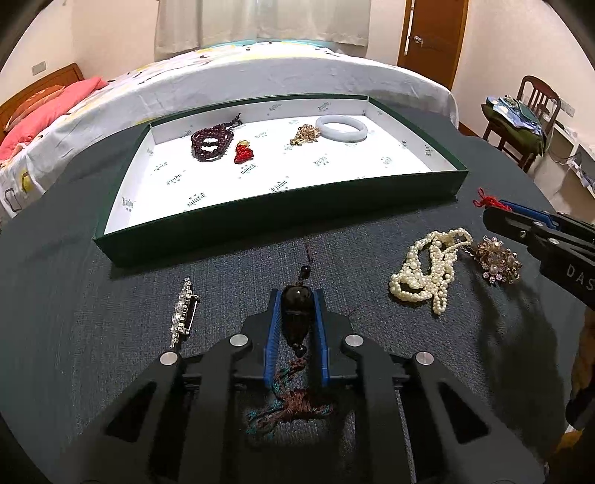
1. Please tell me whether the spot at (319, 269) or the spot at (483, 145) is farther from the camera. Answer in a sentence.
Depth comparison of the spot at (319, 269) and the spot at (483, 145): the farther is the spot at (483, 145).
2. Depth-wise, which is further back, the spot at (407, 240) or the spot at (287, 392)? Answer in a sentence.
Of the pair the spot at (407, 240) and the spot at (287, 392), the one farther out is the spot at (407, 240).
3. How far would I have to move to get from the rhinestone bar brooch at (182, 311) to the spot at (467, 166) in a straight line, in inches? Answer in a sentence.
The segment joining the rhinestone bar brooch at (182, 311) and the spot at (467, 166) has a length of 14.9 inches.
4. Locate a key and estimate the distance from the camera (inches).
I don't see a key.
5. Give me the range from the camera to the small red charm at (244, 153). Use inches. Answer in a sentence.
The small red charm at (244, 153) appears at a camera distance of 8.4 inches.
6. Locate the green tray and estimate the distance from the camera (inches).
(283, 220), 6.0 inches
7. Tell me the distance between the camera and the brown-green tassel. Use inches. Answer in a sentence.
From the viewpoint of this photo, the brown-green tassel is 3.3 inches away.
